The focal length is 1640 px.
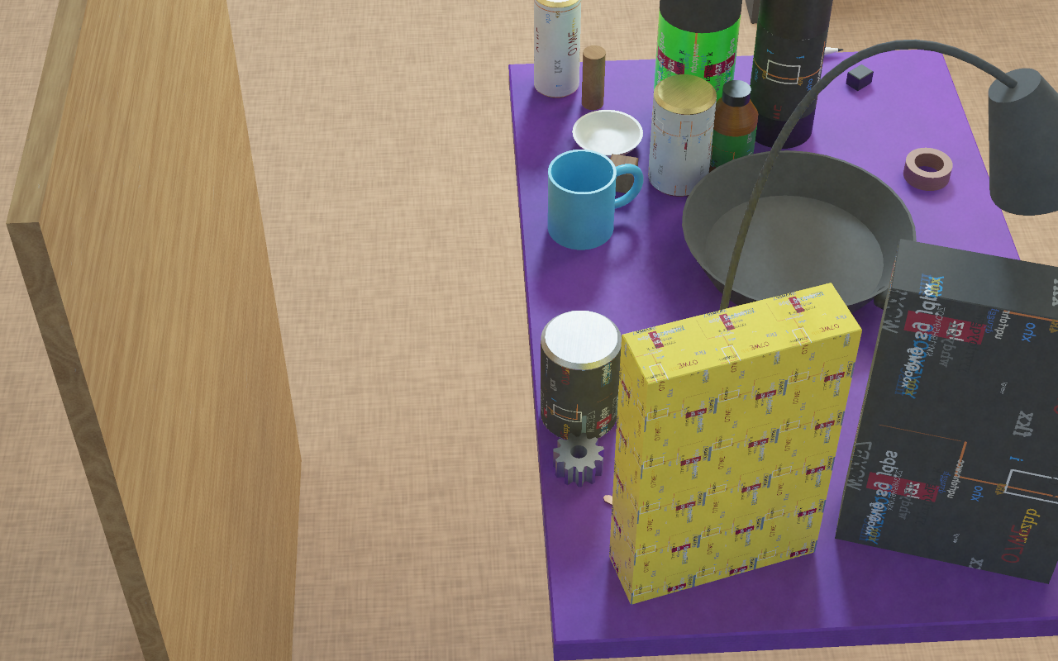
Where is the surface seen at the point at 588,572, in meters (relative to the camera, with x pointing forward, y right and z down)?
(1.445, 0.052, 0.214)

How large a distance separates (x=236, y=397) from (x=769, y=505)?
2.267ft

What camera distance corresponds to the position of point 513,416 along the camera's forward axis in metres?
2.541

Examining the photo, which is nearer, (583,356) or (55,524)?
(583,356)

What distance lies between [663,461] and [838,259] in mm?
510

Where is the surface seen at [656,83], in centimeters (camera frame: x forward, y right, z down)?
(182.1, 14.2, -27.5)

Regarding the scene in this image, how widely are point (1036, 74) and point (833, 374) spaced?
0.893 feet

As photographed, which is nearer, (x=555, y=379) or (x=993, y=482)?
(x=993, y=482)

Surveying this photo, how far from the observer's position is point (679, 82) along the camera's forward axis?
1728mm

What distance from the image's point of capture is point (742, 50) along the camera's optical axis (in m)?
3.181

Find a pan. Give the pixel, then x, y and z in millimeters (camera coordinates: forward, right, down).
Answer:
(798, 228), at (1744, 287, -109)

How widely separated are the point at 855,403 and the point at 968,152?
1.353ft

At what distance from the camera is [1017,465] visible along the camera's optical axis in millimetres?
1339

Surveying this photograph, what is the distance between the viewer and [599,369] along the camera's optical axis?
1474 millimetres

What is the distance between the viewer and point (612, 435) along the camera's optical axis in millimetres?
1554

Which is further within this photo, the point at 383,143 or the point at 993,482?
the point at 383,143

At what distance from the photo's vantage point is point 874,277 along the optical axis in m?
1.693

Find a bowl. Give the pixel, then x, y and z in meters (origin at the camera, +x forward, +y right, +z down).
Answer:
[607, 132], at (1.854, 0.089, -0.224)

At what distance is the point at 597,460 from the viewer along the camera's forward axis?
1.503 metres
